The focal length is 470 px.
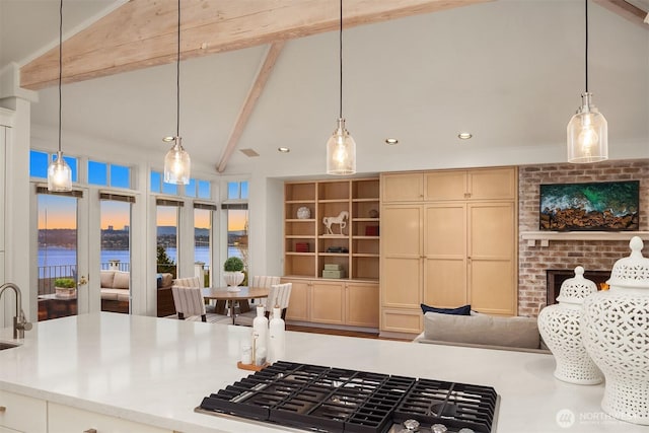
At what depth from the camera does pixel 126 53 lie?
3689 millimetres

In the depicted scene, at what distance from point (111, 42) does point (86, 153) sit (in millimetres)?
2274

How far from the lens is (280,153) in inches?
288

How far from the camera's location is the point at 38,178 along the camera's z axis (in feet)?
16.5

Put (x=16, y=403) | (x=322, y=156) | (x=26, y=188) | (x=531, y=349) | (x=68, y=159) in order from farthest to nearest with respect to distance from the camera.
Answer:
(x=322, y=156) → (x=68, y=159) → (x=26, y=188) → (x=531, y=349) → (x=16, y=403)

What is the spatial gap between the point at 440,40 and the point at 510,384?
3.85 m

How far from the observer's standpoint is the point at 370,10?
113 inches

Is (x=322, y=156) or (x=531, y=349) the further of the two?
(x=322, y=156)

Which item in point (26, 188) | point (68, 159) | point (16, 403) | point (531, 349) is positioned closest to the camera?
point (16, 403)

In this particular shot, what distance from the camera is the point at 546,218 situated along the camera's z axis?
6.06 m

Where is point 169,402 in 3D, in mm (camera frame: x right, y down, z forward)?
(-554, 665, 1697)

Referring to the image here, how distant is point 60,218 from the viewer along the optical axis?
5.28 m

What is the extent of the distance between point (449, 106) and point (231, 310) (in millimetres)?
3657

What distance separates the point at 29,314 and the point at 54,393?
3570 mm

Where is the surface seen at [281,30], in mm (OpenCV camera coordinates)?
(-283, -1220, 3115)

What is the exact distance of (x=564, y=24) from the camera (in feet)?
14.3

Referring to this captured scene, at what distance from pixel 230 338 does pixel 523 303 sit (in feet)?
15.3

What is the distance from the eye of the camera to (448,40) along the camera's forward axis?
4785mm

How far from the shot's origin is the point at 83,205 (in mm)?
5559

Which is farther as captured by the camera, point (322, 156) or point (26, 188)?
point (322, 156)

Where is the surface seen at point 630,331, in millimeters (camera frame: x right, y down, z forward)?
(929, 348, 1439)

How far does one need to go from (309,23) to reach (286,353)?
80.3 inches

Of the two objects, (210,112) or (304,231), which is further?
(304,231)
